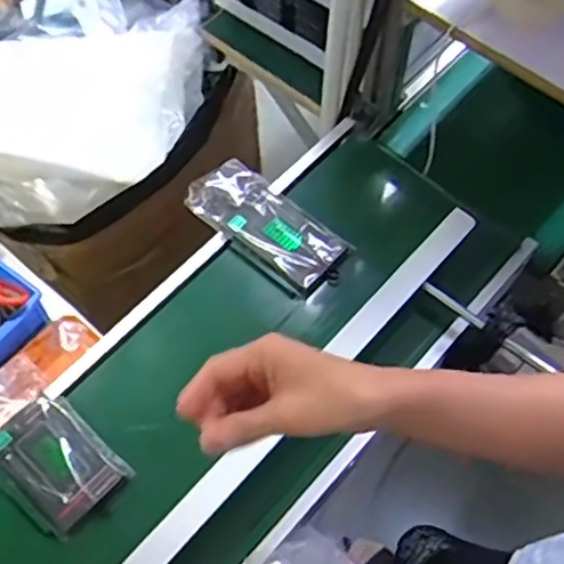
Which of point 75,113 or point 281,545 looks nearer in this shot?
point 281,545

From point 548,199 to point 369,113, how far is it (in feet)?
1.02

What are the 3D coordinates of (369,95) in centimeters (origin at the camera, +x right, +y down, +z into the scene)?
(12.0, -25.5, 98.1)

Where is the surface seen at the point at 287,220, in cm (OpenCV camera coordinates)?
(0.6, -7.1, 83.4)

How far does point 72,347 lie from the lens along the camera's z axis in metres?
0.87

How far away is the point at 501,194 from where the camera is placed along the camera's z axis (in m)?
1.11

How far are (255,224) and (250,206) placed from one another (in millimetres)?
27

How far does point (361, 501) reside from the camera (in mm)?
1321

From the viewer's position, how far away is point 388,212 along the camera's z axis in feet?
3.52

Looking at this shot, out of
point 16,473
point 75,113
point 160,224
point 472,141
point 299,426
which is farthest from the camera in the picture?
point 160,224

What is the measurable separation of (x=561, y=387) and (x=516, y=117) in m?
0.58

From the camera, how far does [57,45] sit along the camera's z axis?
1.23 meters

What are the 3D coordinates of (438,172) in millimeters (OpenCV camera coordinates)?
(249, -172, 1127)

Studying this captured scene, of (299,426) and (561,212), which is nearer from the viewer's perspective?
(299,426)

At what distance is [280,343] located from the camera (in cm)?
45.6

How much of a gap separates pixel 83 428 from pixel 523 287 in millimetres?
594

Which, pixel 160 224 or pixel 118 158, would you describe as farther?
pixel 160 224

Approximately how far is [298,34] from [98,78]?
14.39 inches

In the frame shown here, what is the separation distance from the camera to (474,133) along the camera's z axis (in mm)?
1030

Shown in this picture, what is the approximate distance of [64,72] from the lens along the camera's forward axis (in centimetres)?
118.3

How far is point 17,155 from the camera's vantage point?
1.10 metres

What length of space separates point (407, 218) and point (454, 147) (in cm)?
12.8

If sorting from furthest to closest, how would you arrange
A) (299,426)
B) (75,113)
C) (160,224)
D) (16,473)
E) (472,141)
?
(160,224)
(75,113)
(472,141)
(16,473)
(299,426)
